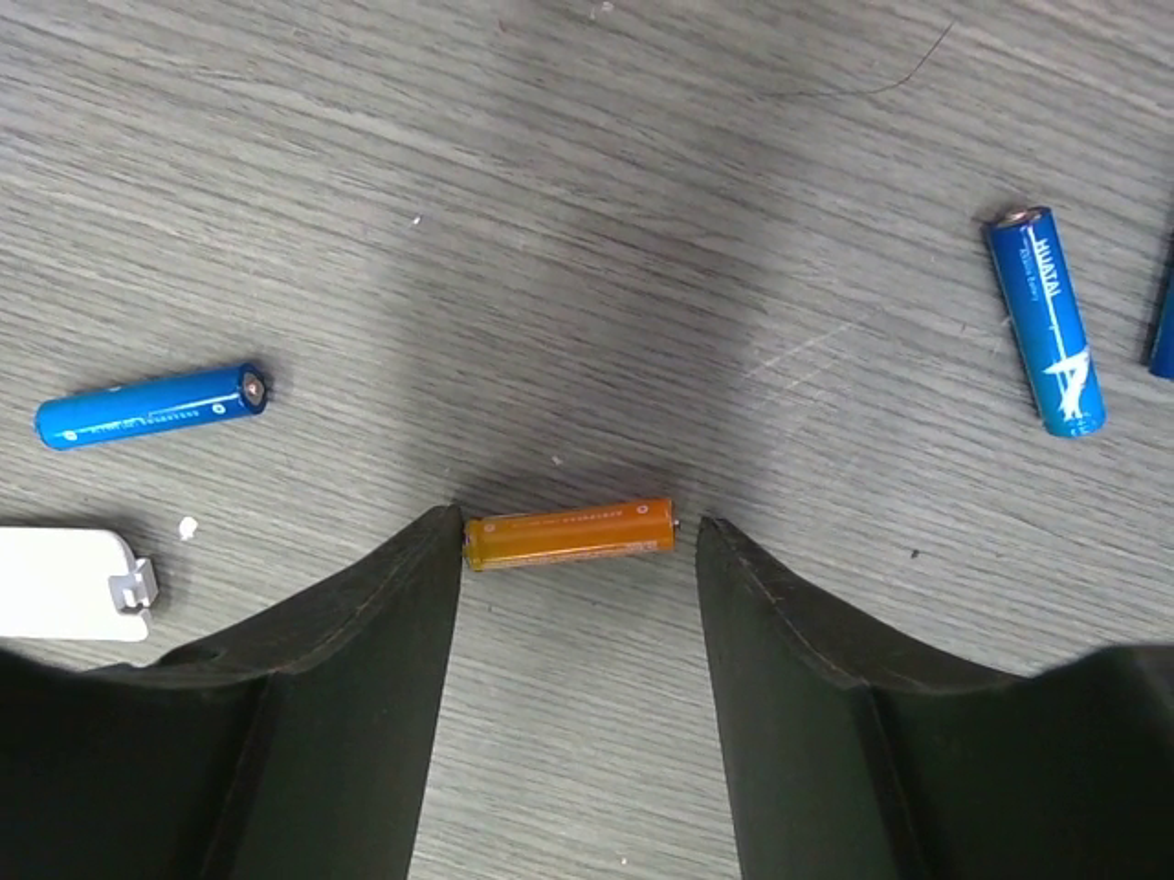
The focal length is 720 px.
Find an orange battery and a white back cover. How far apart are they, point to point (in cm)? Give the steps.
Orange battery: pixel (569, 532), depth ≈ 14.4 cm
White back cover: pixel (65, 583), depth ≈ 15.1 cm
Gap in the image plane ≈ 10.8 cm
Depth gap = 15.1 - 14.4 = 0.7 cm
Distance = √(gap in the image plane² + depth gap²) = √(10.8² + 0.7²) = 10.8 cm
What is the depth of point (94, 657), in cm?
16.5
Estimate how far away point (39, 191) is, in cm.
13.1
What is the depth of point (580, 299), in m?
0.134
